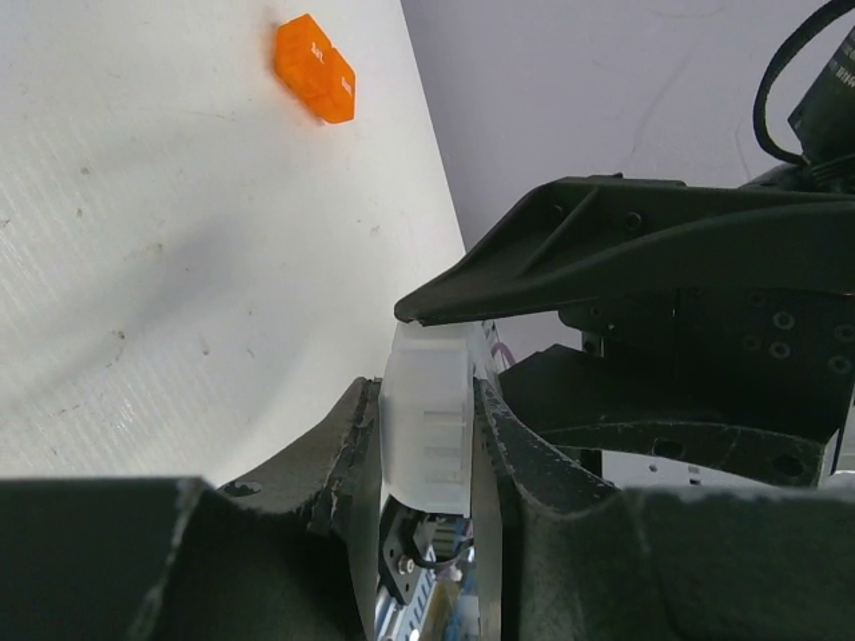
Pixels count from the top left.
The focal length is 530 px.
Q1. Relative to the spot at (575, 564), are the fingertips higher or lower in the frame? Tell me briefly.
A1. The fingertips are higher in the frame.

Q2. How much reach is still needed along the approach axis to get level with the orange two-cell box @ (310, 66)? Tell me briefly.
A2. Something like 23.2 centimeters.

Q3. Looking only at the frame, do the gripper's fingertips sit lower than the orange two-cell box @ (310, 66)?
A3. Yes.

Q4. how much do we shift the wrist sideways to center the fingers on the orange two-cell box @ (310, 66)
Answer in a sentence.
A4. That's 7.3 centimeters to the left.

